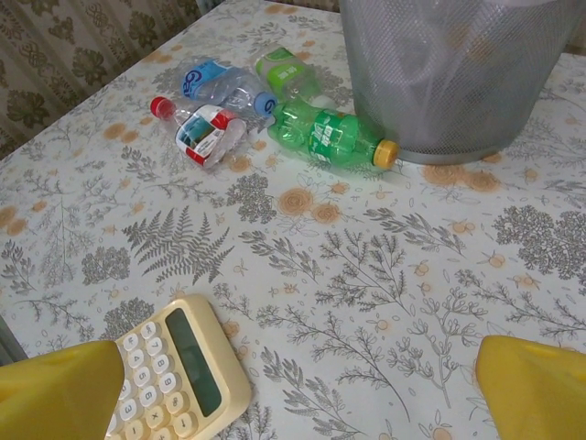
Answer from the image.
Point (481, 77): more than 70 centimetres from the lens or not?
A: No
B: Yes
A
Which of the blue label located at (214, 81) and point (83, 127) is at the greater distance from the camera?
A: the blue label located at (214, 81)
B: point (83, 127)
B
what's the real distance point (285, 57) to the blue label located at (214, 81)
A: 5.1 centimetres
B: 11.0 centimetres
B
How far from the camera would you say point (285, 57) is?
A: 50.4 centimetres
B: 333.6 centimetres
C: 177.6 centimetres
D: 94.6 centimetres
A
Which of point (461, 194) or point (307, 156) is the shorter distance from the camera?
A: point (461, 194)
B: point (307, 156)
A
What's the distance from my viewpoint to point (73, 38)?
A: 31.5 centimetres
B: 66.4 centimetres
B
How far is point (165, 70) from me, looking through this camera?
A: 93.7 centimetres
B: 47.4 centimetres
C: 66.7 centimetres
C
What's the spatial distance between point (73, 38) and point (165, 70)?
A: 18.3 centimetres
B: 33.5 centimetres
A
